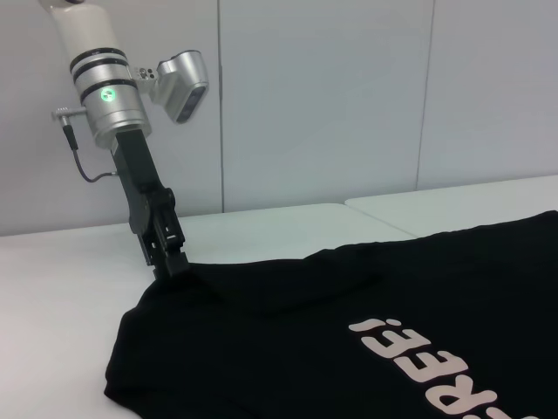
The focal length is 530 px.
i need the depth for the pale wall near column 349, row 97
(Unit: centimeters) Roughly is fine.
90 centimeters.
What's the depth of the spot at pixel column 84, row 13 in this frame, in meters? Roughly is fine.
0.52 meters.
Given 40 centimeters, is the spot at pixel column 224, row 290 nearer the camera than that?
No.
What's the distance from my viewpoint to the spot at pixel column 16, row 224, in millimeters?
736 millimeters.
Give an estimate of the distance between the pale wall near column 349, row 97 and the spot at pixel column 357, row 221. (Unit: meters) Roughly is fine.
0.23 meters.
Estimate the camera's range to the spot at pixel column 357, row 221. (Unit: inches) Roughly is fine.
32 inches.
